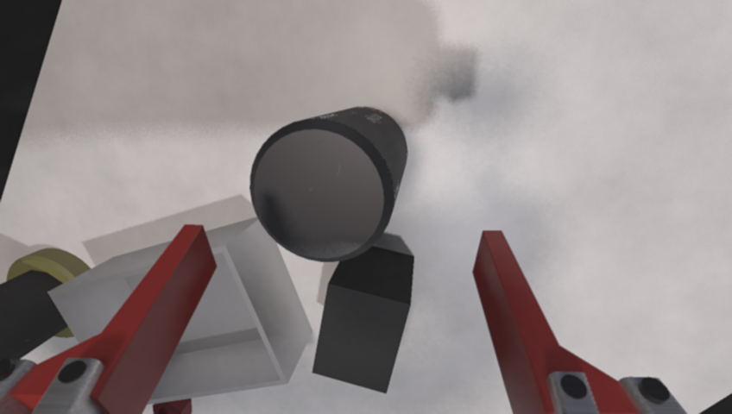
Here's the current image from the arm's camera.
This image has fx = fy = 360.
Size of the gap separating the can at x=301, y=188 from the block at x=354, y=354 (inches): 1.6
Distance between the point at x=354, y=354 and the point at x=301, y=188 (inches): 5.5
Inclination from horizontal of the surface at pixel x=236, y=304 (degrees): 0
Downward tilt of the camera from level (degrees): 70
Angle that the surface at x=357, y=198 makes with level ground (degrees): 0
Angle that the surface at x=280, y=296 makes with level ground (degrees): 90
